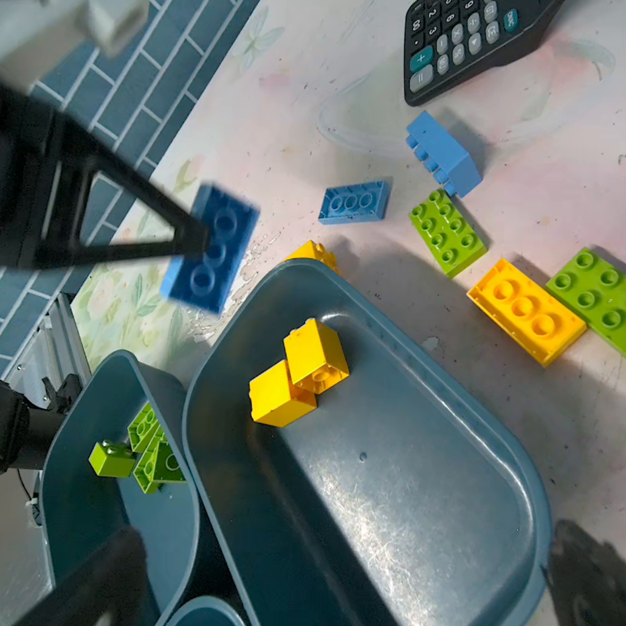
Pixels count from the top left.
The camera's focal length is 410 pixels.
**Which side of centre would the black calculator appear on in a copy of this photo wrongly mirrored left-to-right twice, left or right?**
right

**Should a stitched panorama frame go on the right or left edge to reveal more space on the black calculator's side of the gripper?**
right

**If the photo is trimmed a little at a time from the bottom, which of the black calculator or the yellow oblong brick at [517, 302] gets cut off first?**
the yellow oblong brick

